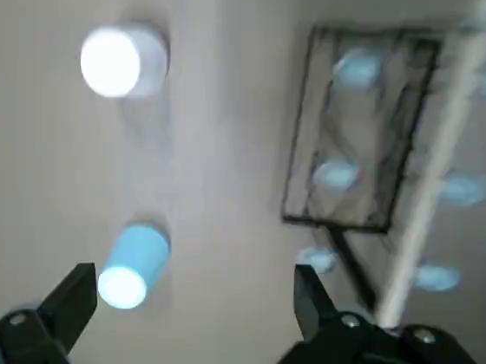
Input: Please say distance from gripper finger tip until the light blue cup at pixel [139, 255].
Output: Approximately 270 millimetres.
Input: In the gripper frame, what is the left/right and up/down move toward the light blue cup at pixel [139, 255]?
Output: 87 millimetres to the left / 94 millimetres down.
